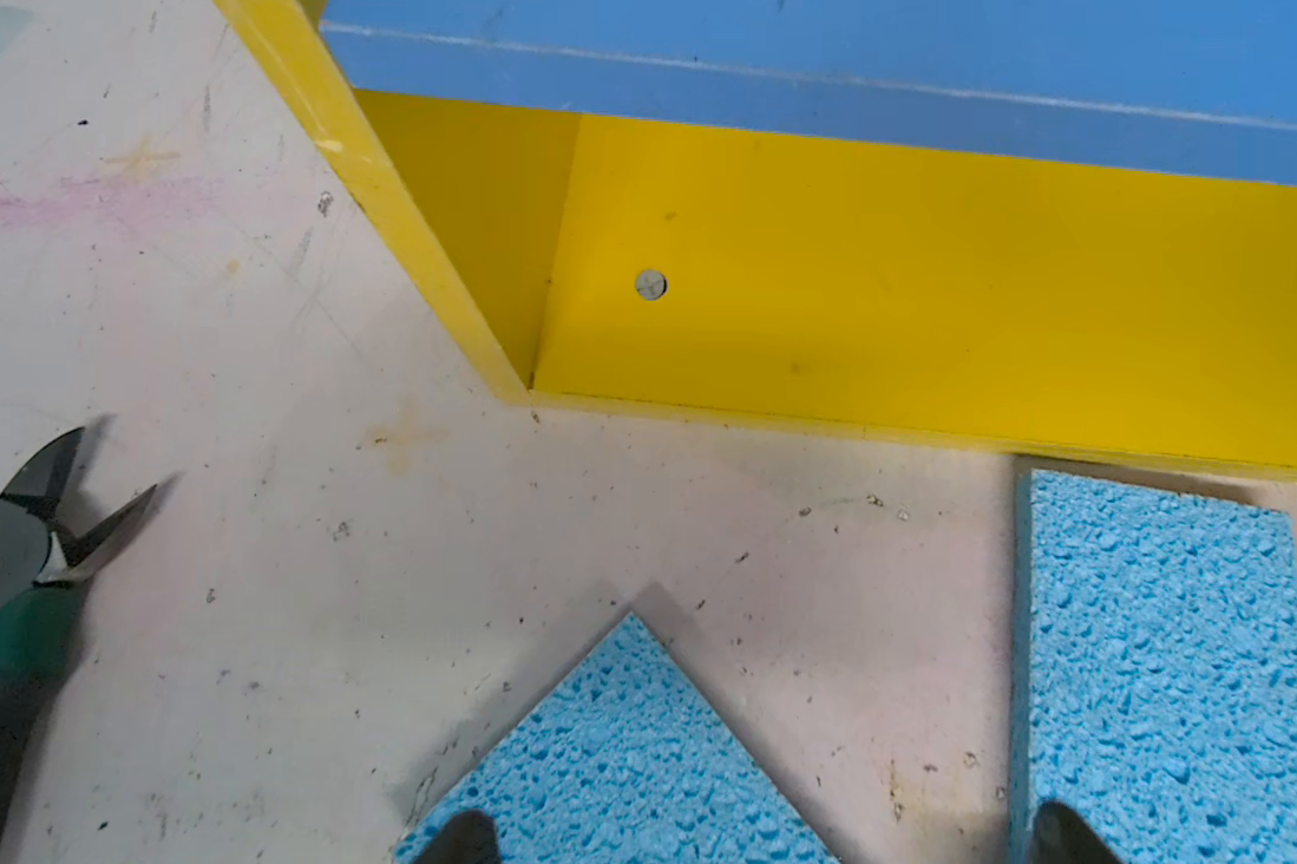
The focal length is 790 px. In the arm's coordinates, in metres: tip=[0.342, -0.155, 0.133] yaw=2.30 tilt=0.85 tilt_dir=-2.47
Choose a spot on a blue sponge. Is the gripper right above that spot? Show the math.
Blue sponge: pixel (1166, 674)
Going straight down, the gripper lands at: (715, 783)
Offset right in the image ≈ 0.121 m
Offset up in the image ≈ 0.023 m
Image right, in the arm's axes = (cos(yaw), sin(yaw)) = (cos(2.30), sin(2.30)) = (-0.666, 0.746)
Image up, in the arm's axes = (-sin(yaw), cos(yaw)) = (-0.746, -0.666)
Move = offset right * image right + offset up * image up = 0.121 * (-0.666, 0.746) + 0.023 * (-0.746, -0.666) = (-0.098, 0.075) m
Target = tip + move = (0.342, -0.155) + (-0.098, 0.075) = (0.244, -0.080) m
Length of the move = sqrt((-0.098)^2 + 0.075^2) = 0.123 m
Lined up (within 0.02 m)? 0.123 >= 0.02, so no
